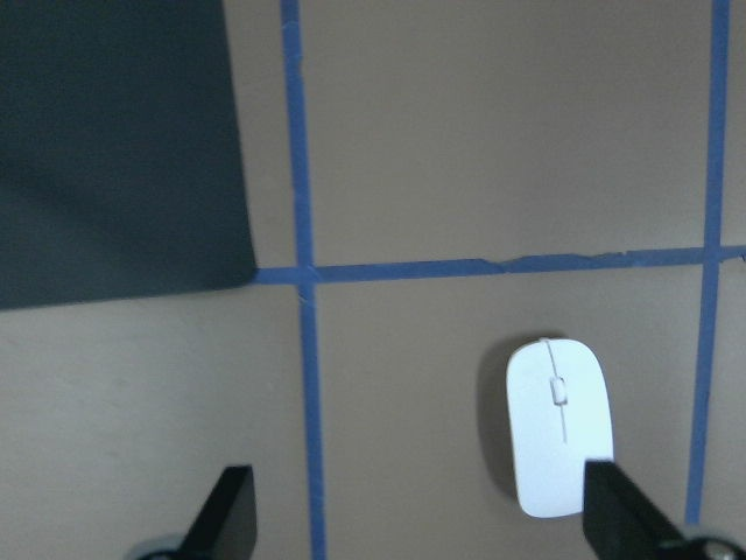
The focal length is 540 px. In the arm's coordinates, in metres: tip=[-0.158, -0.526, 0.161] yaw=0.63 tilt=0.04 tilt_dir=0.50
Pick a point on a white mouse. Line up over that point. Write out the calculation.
White mouse: pixel (557, 399)
Going straight down, the gripper lands at: (387, 350)
Offset right in the picture ≈ 0.093 m
Offset up in the picture ≈ -0.025 m
Picture right, in the arm's axes = (cos(yaw), sin(yaw)) = (cos(0.63), sin(0.63)) = (0.808, 0.589)
Picture up, in the arm's axes = (-sin(yaw), cos(yaw)) = (-0.589, 0.808)
Move = offset right × picture right + offset up × picture up = 0.093 × (0.808, 0.589) + (-0.025) × (-0.589, 0.808) = (0.090, 0.035) m
New position = tip + move = (-0.158, -0.526) + (0.090, 0.035) = (-0.068, -0.491) m
Length of the move = √(0.090² + 0.035²) = 0.097 m
Lined up already (within 0.02 m)? 0.097 ≥ 0.02, so no
